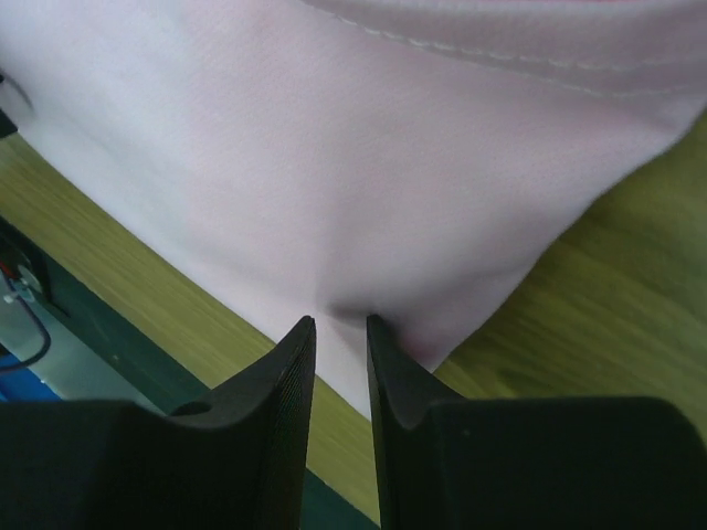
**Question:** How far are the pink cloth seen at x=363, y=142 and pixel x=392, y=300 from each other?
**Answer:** Close to 1.9 in.

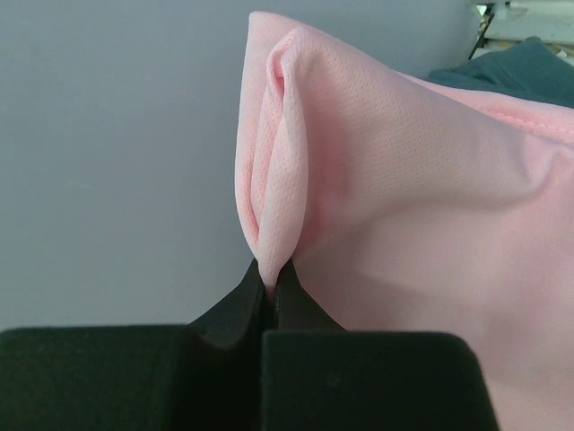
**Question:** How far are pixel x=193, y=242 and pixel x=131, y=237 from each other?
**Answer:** Close to 1.4 in.

